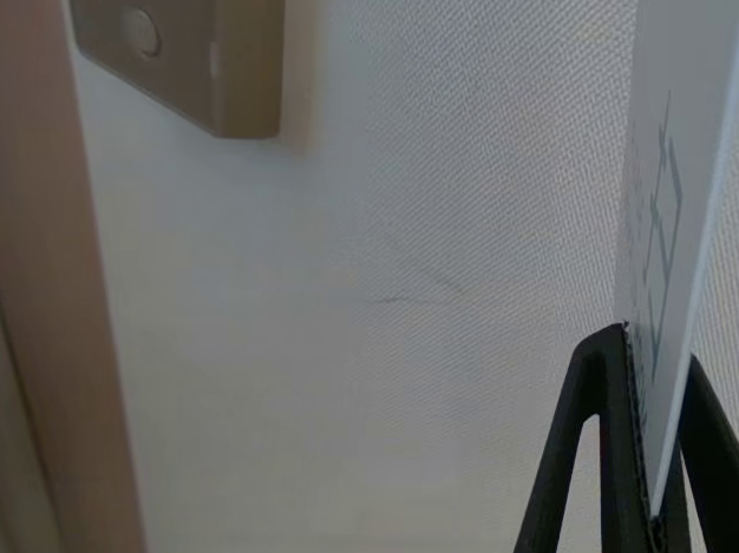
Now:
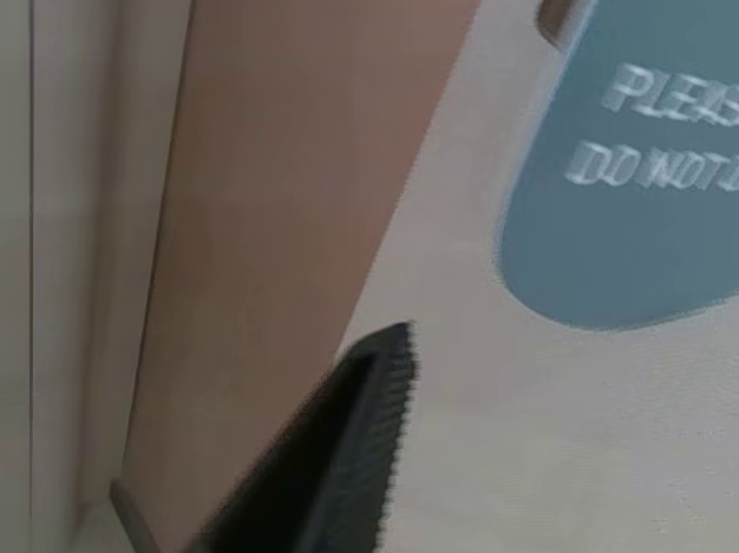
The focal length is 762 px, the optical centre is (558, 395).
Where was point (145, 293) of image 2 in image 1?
[9, 382]
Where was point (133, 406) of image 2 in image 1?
[45, 489]
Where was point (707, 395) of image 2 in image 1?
[284, 299]
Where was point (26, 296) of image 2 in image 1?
out of view
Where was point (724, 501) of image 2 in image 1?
[330, 375]
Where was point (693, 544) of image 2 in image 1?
[333, 416]
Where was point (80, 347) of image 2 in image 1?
out of view
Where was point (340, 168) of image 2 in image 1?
[89, 216]
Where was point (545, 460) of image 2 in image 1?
[239, 394]
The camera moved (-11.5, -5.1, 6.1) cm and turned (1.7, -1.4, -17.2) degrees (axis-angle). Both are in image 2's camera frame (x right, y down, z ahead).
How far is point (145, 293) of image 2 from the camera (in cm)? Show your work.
In image 1: (9, 382)
Lens distortion: too large to triangulate
Estimated depth ≈ 67.2 cm
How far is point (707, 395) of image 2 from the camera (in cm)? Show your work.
In image 1: (284, 299)
Lens distortion: small
Without the rotation = (284, 299) rotated by (-1.7, 1.4, 17.2) degrees = (342, 249)
Disparity in x = 342 - 707 = -365 px
Pixels from centre = 342 - 558 = -216 px
Depth = (focal length · move right - pixels from centre · move ahead) / disparity = (762 · (-11.5) - (-216) · 6.1) / (-365) = (-8763 - (-1317.6)) / (-365) = -7445.4 / (-365) = 20.4 cm
